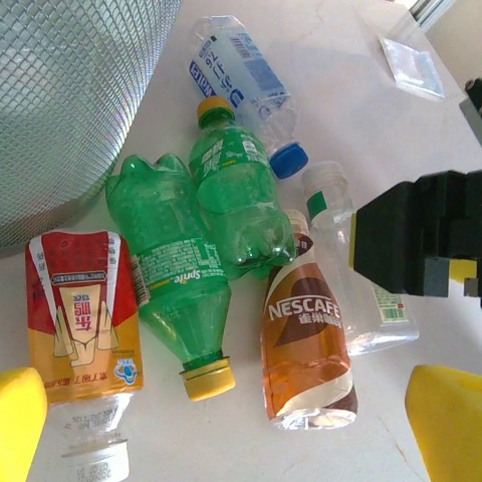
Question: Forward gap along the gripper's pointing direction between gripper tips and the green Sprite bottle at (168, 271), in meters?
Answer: 0.132 meters

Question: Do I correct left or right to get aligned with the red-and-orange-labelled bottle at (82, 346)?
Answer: left

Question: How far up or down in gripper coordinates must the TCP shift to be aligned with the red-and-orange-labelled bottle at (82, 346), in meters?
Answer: down 0.060 meters

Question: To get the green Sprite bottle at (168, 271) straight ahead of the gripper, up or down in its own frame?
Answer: down

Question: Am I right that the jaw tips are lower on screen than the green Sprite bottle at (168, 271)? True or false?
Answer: true

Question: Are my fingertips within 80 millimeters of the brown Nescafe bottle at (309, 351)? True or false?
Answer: false

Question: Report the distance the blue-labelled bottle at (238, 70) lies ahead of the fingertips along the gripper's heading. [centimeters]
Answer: 30.4 centimeters

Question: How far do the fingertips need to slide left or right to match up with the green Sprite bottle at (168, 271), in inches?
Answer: left 1.3 inches

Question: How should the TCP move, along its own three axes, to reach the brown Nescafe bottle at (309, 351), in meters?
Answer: right 0.054 meters, down 0.097 meters, forward 0.122 meters

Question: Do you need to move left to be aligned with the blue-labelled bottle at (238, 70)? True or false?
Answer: false

